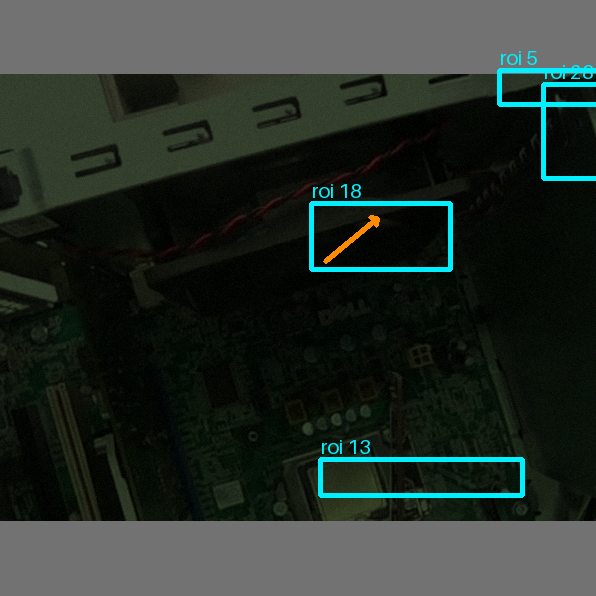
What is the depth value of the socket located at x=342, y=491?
Roughly 278 mm.

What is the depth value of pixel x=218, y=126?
It's 145 mm away.

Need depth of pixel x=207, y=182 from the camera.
The camera is 155 mm from pixel x=207, y=182.

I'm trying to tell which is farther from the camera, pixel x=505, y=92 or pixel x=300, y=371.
pixel x=300, y=371

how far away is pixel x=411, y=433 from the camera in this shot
Somewhere near 287 mm.

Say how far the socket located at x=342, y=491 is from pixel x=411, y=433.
Estimated: 45 mm.

